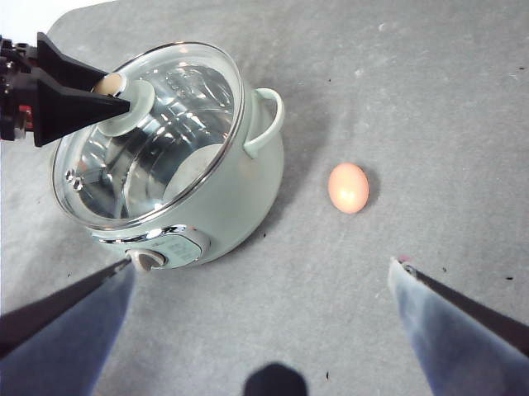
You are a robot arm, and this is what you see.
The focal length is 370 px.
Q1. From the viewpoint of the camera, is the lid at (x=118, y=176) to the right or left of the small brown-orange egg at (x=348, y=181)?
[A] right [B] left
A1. B

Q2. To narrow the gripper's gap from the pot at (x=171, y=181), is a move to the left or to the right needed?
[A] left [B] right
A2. A

